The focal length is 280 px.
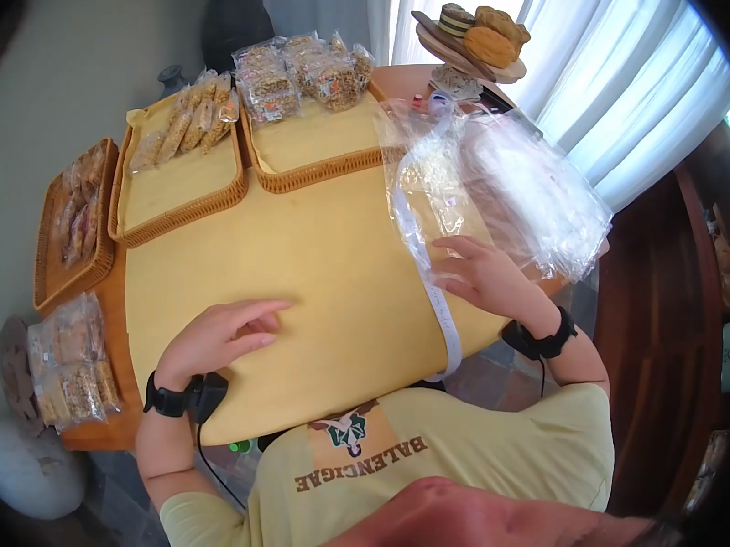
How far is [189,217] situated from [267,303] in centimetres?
20.7

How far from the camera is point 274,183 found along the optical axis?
36.1 centimetres

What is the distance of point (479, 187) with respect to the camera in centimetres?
41.4

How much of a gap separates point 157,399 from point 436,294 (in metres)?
0.353

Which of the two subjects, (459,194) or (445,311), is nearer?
(445,311)

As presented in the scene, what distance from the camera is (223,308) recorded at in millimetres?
244

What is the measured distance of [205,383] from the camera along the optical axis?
0.248 meters

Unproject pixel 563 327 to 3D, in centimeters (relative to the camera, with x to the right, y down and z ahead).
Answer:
(23.4, 6.5, 26.3)

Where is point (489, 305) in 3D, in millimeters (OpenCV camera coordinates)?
(139, 36, 289)

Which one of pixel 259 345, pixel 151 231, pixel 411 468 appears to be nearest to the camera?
pixel 411 468

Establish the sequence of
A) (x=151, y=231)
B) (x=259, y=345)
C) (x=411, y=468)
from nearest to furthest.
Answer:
(x=411, y=468) → (x=259, y=345) → (x=151, y=231)

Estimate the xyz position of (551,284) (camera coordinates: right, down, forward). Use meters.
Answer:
(0.291, 0.018, 0.365)

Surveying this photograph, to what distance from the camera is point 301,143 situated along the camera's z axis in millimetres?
409

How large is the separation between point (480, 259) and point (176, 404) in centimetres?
36.7

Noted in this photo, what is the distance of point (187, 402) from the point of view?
9.28 inches

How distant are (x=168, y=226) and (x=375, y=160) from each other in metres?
0.330

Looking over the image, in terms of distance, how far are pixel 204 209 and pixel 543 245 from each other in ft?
1.741

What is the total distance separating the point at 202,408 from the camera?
248 millimetres

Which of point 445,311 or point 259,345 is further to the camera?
point 445,311

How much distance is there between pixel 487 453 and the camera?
191 millimetres

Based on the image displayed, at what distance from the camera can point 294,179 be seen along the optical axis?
1.197 feet

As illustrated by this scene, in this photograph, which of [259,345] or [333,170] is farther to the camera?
[333,170]

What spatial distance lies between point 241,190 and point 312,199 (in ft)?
0.347
